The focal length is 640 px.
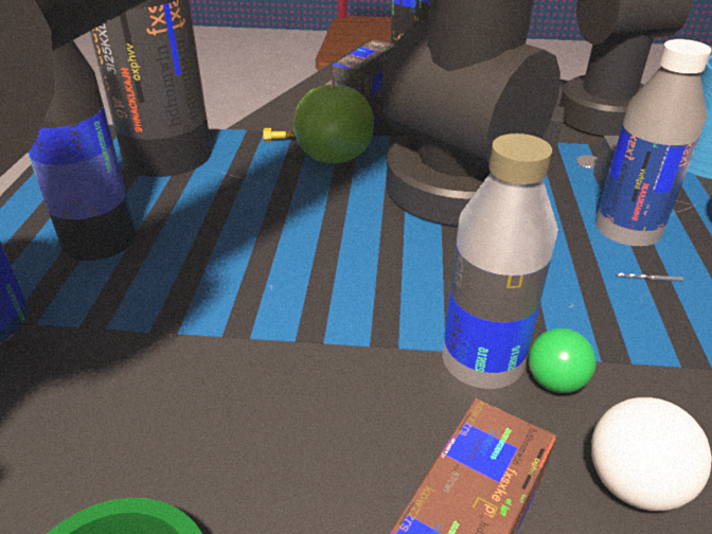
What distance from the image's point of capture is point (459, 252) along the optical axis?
0.364 m

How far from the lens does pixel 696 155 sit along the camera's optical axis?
1.989 ft

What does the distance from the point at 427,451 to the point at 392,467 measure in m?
0.023

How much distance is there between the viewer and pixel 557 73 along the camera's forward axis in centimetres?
51.6

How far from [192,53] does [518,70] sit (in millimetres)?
288

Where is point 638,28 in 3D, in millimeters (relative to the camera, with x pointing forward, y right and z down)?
(611, 270, -228)

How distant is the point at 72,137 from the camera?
443mm

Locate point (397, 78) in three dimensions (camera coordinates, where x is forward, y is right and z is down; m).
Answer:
(0.522, 0.034, -0.154)

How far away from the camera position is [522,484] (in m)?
0.309

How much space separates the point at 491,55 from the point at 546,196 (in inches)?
7.24

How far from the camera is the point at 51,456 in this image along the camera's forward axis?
36.5 cm

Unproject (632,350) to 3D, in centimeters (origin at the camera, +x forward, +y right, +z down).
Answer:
(43.3, 18.6, 5.6)

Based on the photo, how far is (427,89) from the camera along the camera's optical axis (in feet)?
1.655

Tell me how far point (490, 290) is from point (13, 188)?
0.467m

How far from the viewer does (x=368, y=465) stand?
361mm

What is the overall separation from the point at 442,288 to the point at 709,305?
0.194 metres

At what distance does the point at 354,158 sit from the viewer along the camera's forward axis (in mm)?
623
